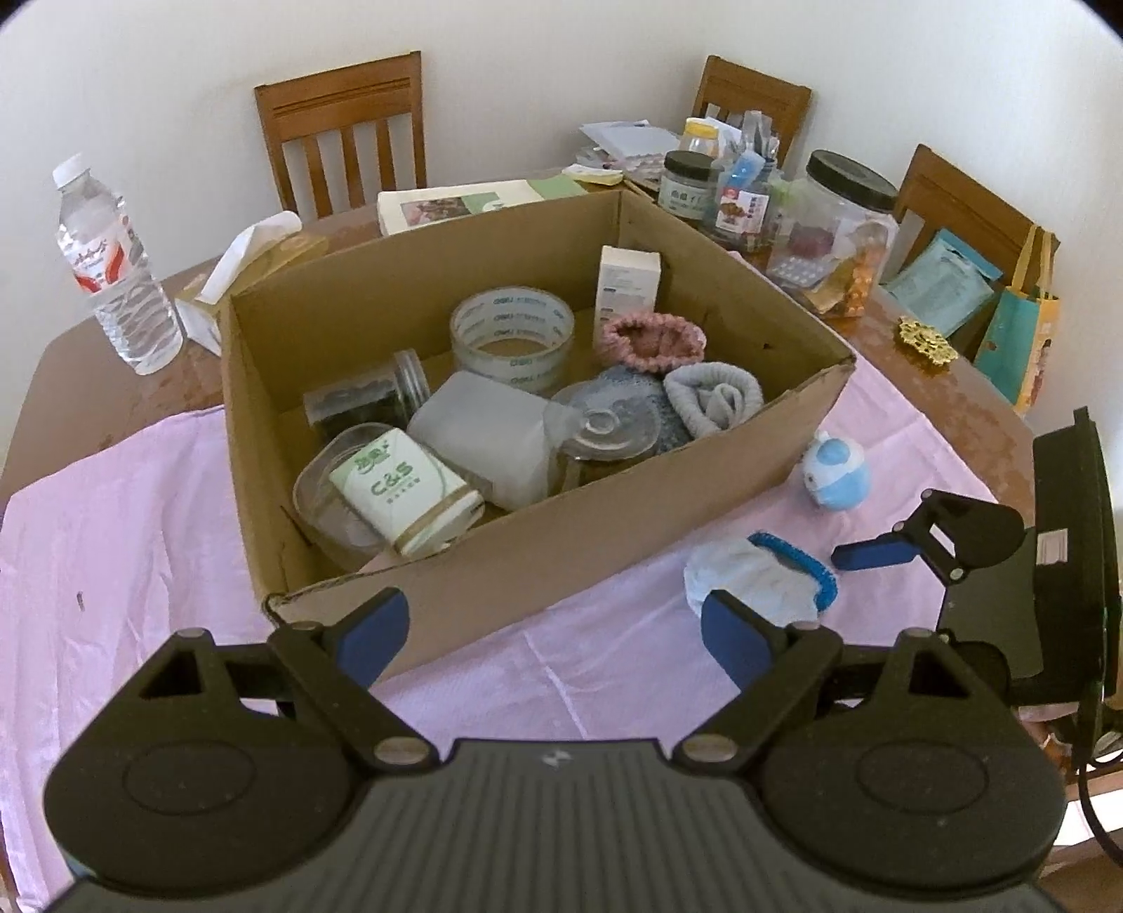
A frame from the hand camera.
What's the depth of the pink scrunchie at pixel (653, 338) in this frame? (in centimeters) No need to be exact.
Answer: approximately 31 cm
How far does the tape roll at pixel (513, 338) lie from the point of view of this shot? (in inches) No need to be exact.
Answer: approximately 15 in
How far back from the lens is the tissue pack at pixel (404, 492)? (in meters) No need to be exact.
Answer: approximately 0.23 m
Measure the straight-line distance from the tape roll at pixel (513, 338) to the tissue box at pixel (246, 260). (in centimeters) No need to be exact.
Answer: approximately 24 cm
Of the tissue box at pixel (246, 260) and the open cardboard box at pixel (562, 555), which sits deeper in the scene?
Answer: the tissue box
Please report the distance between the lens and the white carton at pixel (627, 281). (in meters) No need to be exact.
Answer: approximately 0.33 m
